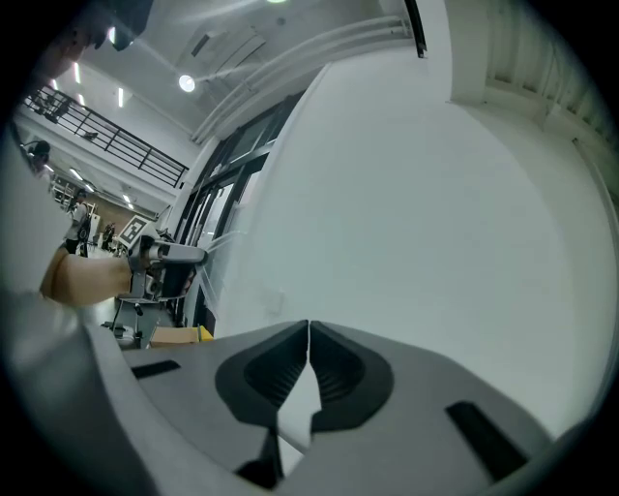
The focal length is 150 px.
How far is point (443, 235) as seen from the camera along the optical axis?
1.147 ft

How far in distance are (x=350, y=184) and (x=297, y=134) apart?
2.173ft

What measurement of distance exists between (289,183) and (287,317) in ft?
2.097

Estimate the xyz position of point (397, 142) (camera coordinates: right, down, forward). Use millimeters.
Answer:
(375, -452, 495)

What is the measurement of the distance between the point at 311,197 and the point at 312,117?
0.746 metres

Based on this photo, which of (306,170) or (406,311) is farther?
(306,170)

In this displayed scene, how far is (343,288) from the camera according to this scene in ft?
1.510

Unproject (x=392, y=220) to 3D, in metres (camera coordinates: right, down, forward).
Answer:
(0.267, -0.090, 0.441)

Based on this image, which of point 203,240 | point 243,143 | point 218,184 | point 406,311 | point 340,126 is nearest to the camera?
point 406,311

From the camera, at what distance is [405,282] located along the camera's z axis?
1.231 feet

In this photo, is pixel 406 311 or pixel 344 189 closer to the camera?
pixel 406 311

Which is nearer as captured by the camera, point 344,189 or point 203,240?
point 344,189

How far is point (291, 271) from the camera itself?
574 mm

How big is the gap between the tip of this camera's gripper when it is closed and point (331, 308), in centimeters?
39.1

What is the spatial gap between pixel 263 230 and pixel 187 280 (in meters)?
0.513

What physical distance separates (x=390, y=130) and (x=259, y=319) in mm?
1053

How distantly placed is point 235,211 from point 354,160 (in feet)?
4.699

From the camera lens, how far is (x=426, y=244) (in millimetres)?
372

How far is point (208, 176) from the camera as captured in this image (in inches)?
92.92

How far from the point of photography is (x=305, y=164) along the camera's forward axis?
0.720 metres

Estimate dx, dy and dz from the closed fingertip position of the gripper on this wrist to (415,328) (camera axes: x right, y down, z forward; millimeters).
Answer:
(299, 174, 219)

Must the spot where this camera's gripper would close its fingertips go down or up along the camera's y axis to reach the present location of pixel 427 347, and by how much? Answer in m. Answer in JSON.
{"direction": "down", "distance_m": 0.222}

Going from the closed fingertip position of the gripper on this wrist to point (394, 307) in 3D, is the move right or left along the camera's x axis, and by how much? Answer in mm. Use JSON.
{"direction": "right", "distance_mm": 247}

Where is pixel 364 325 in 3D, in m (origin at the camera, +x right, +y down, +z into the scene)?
(0.160, 0.233, 0.397)

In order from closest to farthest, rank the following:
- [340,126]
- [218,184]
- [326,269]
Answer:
[326,269]
[340,126]
[218,184]

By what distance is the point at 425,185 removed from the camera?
409 millimetres

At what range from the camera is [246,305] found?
0.638m
